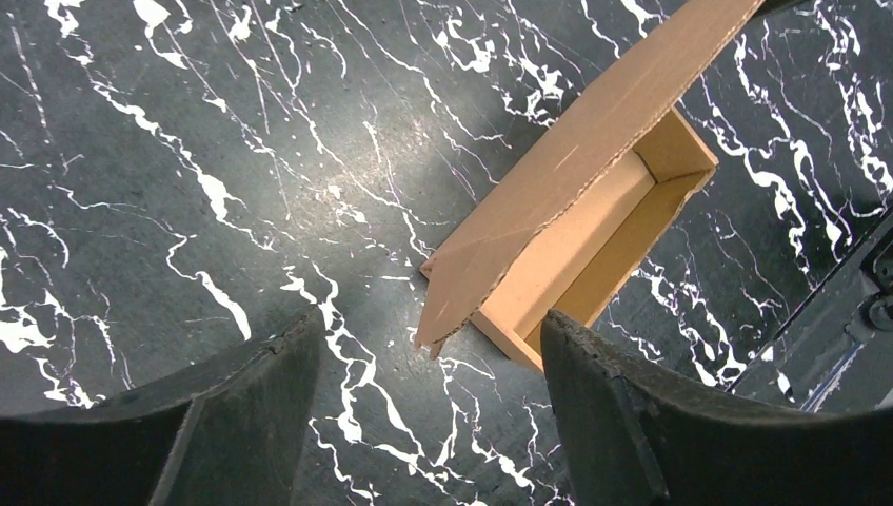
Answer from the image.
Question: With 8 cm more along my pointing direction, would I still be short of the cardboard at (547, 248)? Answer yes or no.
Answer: Yes

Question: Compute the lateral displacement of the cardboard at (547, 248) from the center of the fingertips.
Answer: 7.8 cm right

